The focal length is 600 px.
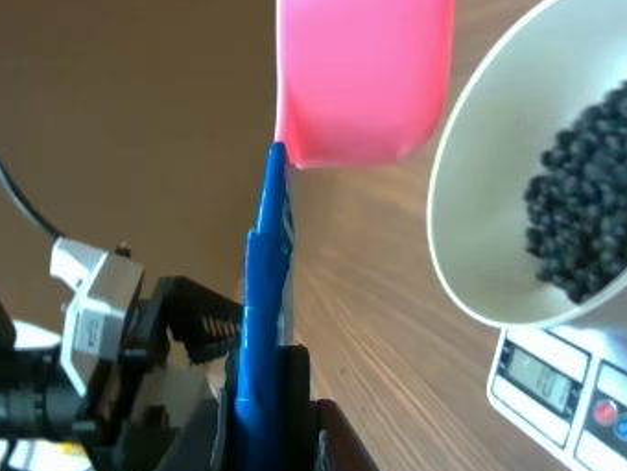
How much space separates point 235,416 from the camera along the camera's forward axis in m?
0.085

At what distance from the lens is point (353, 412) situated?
58.1 cm

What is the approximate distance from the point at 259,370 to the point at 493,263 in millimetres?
276

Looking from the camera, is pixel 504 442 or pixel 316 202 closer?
pixel 504 442

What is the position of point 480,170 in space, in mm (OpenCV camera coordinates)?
(98, -39, 359)

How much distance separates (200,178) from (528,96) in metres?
0.738

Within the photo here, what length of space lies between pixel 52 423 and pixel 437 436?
0.274 meters

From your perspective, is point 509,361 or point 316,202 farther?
point 316,202

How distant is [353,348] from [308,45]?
1.709ft

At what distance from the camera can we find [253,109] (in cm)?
100.5

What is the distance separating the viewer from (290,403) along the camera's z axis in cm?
8.8

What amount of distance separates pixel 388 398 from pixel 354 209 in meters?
0.237

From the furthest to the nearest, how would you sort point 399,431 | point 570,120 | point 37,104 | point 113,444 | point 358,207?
1. point 37,104
2. point 358,207
3. point 399,431
4. point 570,120
5. point 113,444

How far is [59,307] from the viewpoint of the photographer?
3.290 feet

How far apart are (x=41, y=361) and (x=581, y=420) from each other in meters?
0.304

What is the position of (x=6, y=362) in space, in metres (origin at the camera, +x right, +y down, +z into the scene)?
(-0.181, 0.075, 0.342)

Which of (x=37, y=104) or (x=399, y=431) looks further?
(x=37, y=104)

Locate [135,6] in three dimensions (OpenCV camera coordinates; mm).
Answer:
(-283, -364, 917)

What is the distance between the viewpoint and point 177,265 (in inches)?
40.91

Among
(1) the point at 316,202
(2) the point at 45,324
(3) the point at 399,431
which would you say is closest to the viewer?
(3) the point at 399,431

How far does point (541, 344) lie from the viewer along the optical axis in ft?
1.179

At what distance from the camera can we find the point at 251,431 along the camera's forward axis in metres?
0.083

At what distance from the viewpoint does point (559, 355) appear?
0.345m
